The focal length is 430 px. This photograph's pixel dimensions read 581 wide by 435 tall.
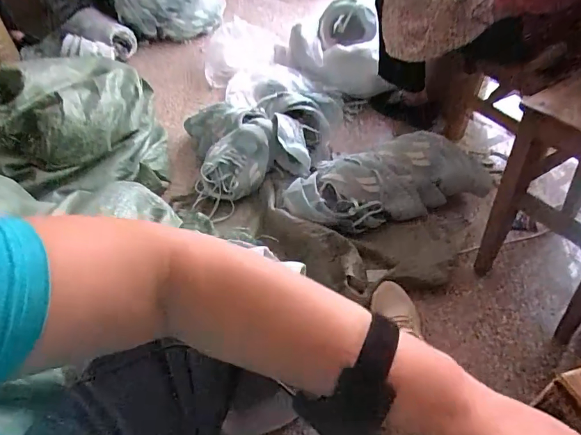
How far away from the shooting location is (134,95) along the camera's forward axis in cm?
135.0

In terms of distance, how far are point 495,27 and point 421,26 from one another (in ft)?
0.547

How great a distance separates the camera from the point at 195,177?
1.325m

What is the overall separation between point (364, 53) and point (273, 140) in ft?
1.459

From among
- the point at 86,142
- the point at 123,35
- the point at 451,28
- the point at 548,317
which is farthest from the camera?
the point at 123,35

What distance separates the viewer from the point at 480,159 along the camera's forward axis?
1214 mm

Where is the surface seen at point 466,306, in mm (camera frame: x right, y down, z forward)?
(367, 186, 902)

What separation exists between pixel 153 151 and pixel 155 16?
1.147 m

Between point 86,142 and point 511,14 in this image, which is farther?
point 86,142

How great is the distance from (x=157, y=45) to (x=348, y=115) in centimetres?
115.5

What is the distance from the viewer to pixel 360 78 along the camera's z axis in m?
1.400

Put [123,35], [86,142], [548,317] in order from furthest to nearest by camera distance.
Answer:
[123,35]
[86,142]
[548,317]

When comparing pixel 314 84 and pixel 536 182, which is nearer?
pixel 536 182

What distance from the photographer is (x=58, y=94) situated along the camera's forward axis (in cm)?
117.2

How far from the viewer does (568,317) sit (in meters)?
0.803

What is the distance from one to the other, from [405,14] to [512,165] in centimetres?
48.9

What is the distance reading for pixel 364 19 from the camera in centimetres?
143.8

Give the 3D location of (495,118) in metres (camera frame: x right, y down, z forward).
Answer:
(0.585, -0.284, 1.225)

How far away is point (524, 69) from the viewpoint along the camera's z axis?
3.178 ft

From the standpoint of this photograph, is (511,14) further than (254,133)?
No

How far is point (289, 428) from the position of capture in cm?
75.6

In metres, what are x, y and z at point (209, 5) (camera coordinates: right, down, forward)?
(-0.434, -1.132, 2.268)

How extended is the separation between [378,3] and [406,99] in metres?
0.300
